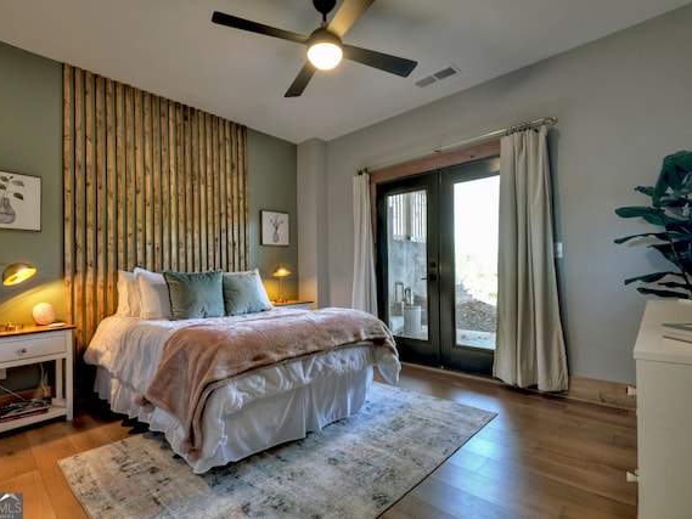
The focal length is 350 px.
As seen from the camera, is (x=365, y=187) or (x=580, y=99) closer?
(x=580, y=99)

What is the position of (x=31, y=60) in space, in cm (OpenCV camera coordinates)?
(-253, -160, 270)

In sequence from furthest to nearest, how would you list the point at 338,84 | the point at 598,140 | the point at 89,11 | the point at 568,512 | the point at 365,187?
the point at 365,187 → the point at 338,84 → the point at 598,140 → the point at 89,11 → the point at 568,512

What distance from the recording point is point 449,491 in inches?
67.7

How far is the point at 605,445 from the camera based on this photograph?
2150 millimetres

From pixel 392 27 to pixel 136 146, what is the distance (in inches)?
99.3

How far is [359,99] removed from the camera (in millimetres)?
3612

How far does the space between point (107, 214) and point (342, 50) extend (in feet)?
8.07

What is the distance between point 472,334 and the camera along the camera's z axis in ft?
11.6

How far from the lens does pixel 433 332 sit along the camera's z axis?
3760 mm

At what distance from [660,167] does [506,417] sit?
2.10m

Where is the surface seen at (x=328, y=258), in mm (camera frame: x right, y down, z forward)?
(-243, -18, 4768)

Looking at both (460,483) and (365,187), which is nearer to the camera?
(460,483)

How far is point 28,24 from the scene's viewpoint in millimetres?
2387

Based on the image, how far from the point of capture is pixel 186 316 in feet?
9.06

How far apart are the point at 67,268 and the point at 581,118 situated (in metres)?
4.39

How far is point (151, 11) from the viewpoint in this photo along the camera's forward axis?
2.28 metres

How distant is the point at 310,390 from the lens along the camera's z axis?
2265mm

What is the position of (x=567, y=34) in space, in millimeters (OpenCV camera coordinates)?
(1687, -1721, 2715)

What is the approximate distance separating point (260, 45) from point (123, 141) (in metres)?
1.60

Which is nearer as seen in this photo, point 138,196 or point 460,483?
point 460,483

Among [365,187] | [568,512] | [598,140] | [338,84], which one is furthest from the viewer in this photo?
[365,187]

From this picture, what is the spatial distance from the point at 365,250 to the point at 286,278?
1.21 m
